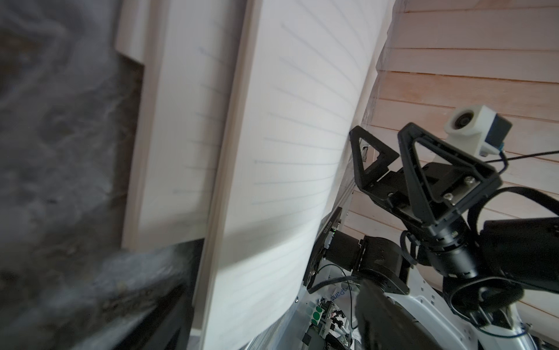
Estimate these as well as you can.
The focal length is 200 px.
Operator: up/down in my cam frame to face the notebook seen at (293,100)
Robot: Up.
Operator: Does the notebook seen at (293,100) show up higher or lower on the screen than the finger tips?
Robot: Higher.
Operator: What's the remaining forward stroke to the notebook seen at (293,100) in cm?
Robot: Approx. 2.8 cm.
